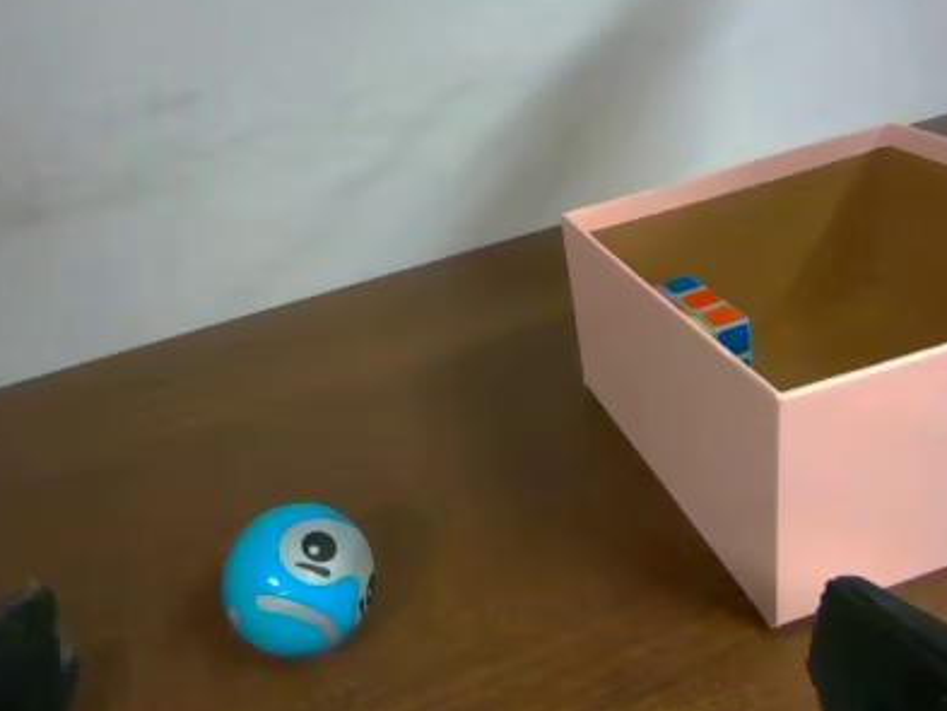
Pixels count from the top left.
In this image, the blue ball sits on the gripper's left.
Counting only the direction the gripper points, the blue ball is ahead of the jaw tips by 14.7 centimeters.
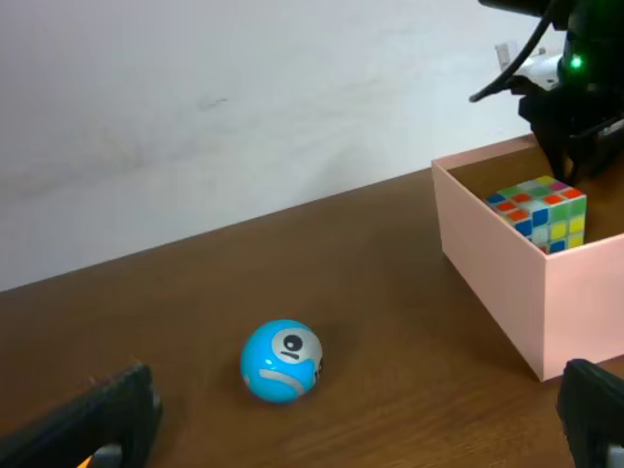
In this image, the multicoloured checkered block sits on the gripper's right.
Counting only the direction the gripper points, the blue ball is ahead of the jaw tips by 15.0 centimeters.
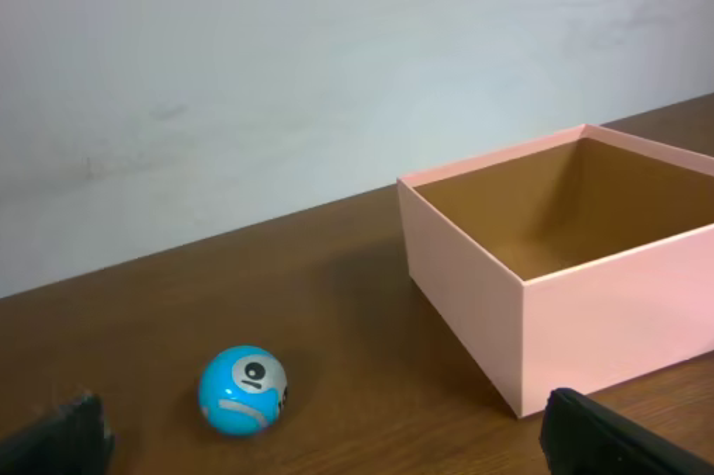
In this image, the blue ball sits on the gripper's left.
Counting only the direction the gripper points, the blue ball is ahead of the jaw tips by 14.8 centimeters.
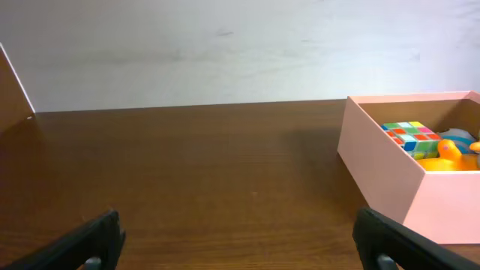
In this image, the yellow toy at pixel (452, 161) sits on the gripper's right.
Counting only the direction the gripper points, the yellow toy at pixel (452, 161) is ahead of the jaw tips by 16.8 centimeters.
